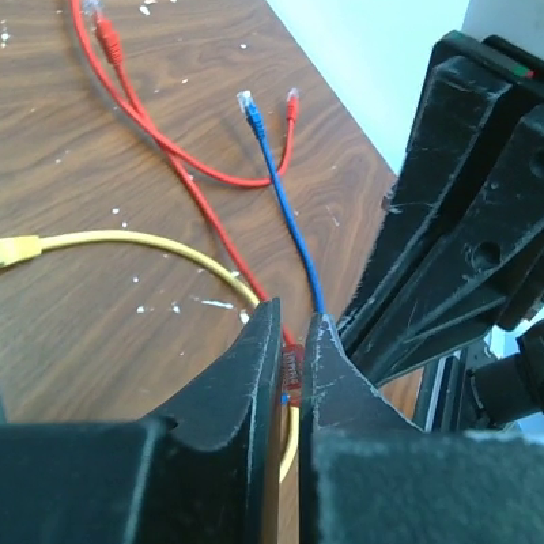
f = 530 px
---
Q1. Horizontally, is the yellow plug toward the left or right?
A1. left

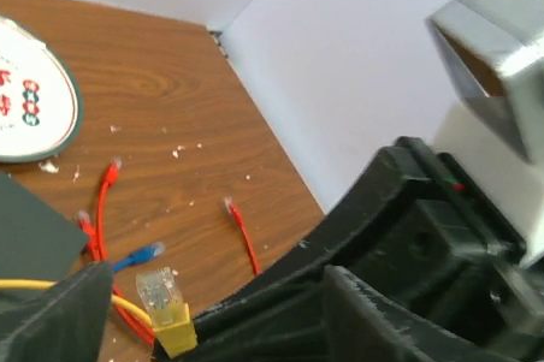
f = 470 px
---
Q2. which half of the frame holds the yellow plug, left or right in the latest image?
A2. left

